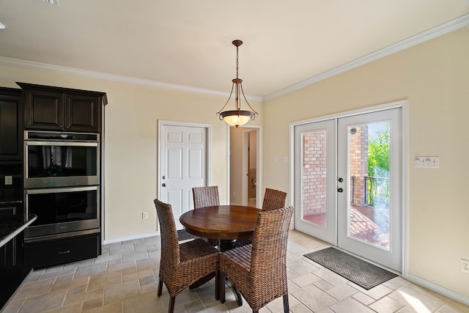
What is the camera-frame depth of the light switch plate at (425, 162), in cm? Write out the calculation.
Opposite edges: (414, 161), (439, 162)
Actual size across the view ≈ 26.0 cm
Apparent size = √((439 - 414)² + (162 - 161)²) = 25 px
Focal length ≈ 230 px
Distance = focal length × actual size / apparent size = 230 × 26.0 / 25 = 239.2 cm
